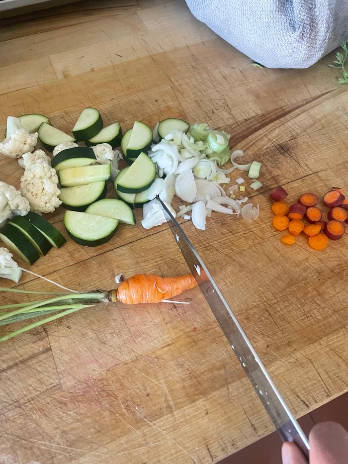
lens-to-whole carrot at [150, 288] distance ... 55.6 cm
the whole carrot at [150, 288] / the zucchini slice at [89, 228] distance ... 8.6 cm
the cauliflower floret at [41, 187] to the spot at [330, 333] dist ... 29.9 cm
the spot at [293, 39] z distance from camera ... 68.6 cm
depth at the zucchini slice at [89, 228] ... 58.9 cm
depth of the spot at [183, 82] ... 72.0 cm
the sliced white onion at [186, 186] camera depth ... 62.4 cm
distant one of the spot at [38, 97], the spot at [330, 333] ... the spot at [38, 97]
